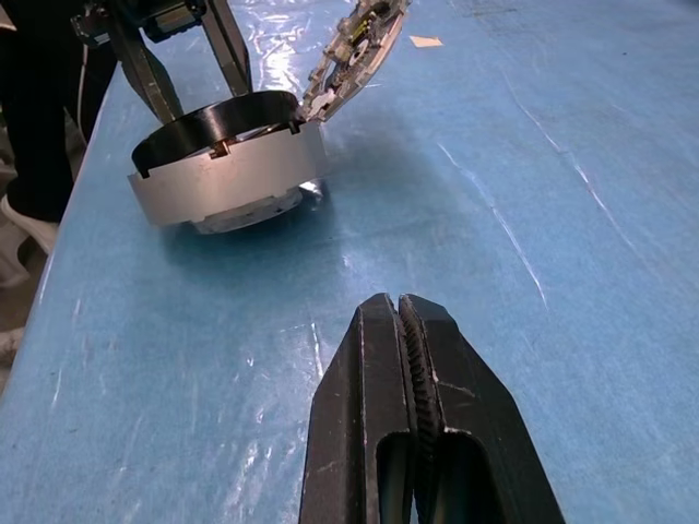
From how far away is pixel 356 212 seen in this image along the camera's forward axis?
0.781 ft

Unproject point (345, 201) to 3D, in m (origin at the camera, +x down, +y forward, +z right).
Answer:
(-0.037, 0.244, 0.002)

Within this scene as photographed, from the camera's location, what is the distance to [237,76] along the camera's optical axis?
207 mm

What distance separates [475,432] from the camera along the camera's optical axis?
61 millimetres

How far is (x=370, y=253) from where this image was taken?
0.219 m

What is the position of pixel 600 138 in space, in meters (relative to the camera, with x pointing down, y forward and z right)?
(-0.085, 0.283, 0.168)

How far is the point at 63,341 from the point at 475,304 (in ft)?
0.595

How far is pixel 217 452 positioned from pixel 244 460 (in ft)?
0.034

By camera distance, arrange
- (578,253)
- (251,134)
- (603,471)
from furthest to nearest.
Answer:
(578,253) > (251,134) > (603,471)

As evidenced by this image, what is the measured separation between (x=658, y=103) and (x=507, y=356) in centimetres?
25.8

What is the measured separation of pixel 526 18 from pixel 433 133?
0.785ft

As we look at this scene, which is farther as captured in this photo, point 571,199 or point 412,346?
point 571,199

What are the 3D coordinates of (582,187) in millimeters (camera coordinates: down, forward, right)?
(-46, 249, 138)

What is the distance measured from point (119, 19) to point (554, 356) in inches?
9.60

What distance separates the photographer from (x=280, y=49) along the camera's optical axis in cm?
38.0

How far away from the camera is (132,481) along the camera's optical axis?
0.152 metres

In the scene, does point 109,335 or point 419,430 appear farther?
point 109,335

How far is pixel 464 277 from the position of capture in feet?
0.679

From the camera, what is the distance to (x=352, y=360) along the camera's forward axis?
77 mm

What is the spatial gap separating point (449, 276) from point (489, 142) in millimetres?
119

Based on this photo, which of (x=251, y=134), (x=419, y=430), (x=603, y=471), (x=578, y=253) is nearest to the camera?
(x=419, y=430)

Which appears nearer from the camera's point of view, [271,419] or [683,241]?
[271,419]

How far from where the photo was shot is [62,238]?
0.228m
